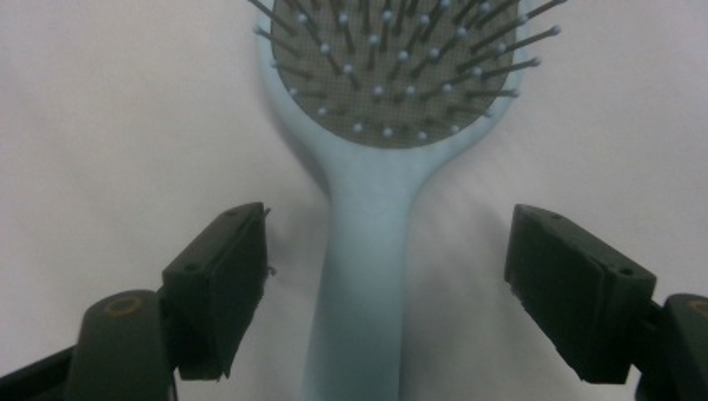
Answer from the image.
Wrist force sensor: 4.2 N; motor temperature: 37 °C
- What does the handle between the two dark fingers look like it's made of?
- Smooth plastic
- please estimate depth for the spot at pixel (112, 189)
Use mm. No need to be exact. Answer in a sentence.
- The camera sees the spot at pixel (112, 189) at a depth of 118 millimeters.
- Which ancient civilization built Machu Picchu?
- The Inca
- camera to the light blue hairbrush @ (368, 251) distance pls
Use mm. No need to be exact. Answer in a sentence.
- The light blue hairbrush @ (368, 251) sits 87 millimeters from the camera.
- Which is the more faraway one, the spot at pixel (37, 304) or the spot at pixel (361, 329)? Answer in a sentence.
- Checking the spot at pixel (37, 304) against the spot at pixel (361, 329), the farther from the camera turns out to be the spot at pixel (37, 304).
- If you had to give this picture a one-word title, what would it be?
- Hairbrush
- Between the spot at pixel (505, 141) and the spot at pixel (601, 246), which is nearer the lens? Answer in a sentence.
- In the depth comparison of the spot at pixel (601, 246) and the spot at pixel (505, 141), the closer one is the spot at pixel (601, 246).
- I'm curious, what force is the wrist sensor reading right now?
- 4.2 N
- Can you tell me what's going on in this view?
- A light blue hairbrush lies on a plain, pale surface with its bristles facing up. Two dark gripper fingers are on either side of its handle, with a gap between them and the brush.
